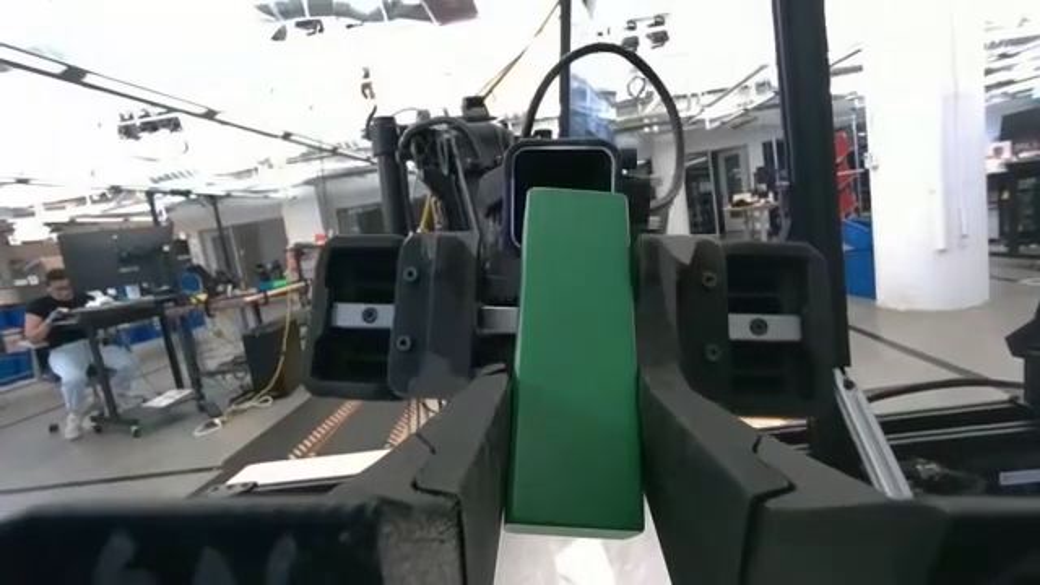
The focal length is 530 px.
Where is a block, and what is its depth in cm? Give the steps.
Position in the image: (572, 325)
Endpoints: (514, 359), (636, 364)
Size in pixels = sqrt((636 - 514)**2 + (364 - 359)**2) = 122 px
Real size ~ 2.4 cm
Distance = focal length * real size / size in pixels = 530 * 2.4 / 122 = 10.4 cm
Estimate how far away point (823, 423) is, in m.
0.547
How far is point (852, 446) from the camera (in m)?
0.519
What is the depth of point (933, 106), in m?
3.428
